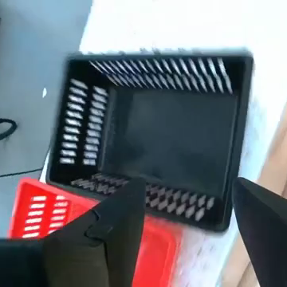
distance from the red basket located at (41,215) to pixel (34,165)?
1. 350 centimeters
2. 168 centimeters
2.

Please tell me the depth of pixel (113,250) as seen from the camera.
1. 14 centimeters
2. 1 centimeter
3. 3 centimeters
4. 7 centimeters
4.

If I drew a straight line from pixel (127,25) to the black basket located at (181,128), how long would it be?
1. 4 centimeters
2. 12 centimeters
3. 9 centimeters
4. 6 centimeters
2.

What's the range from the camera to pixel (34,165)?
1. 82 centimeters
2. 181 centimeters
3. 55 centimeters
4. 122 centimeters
2.

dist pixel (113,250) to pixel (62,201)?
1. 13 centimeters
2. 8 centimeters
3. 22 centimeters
3.

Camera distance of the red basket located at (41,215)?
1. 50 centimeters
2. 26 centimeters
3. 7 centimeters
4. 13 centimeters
2.

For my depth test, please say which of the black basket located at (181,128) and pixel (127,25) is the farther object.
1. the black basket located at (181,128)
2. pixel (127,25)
2.

